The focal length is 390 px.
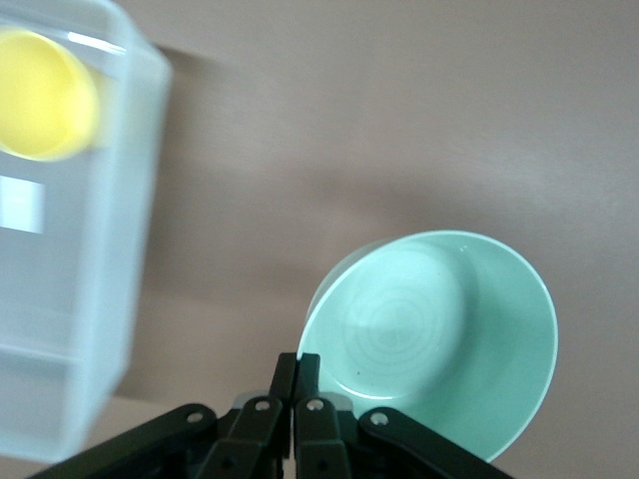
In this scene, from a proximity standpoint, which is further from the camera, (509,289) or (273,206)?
(273,206)

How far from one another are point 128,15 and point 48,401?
330mm

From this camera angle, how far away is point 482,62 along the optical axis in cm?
32.9

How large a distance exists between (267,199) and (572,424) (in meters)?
0.411

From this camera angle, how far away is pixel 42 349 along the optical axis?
37.3 centimetres

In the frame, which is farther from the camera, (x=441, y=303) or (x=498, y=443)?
(x=441, y=303)

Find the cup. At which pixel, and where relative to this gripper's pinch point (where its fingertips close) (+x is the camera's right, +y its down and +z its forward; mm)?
(39, 94), offset (-196, -171, 115)

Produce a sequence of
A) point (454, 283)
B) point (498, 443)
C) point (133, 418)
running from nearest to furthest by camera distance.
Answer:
point (498, 443) → point (454, 283) → point (133, 418)

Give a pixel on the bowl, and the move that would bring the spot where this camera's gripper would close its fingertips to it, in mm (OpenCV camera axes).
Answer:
[449, 329], offset (81, -14, 51)

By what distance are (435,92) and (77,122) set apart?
298mm

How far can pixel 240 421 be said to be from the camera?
108 millimetres

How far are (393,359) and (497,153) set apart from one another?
229 mm

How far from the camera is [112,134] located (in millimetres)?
235

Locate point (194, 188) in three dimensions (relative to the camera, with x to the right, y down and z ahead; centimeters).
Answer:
(-11.4, -4.9, 34.3)

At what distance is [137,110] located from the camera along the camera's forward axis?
259 mm

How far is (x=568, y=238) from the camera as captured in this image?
14.58 inches

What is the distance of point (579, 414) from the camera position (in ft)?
1.378

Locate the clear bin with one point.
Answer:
[120, 250]

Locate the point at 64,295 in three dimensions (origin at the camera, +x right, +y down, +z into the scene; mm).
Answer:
(-242, 49, 360)

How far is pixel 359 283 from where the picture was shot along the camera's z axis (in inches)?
8.34
